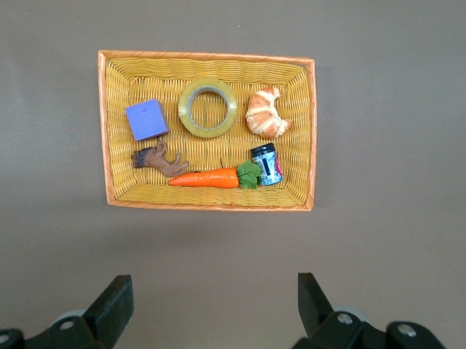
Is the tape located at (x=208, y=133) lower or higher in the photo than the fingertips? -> The tape located at (x=208, y=133) is higher in the photo.
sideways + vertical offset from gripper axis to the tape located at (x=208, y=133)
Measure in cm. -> Move 3.8 cm to the left and 9.7 cm up.
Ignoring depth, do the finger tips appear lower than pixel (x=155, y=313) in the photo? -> No.
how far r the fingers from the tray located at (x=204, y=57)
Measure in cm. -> Looks like 44.5 cm.
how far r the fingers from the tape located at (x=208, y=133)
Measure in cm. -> Looks like 43.2 cm.
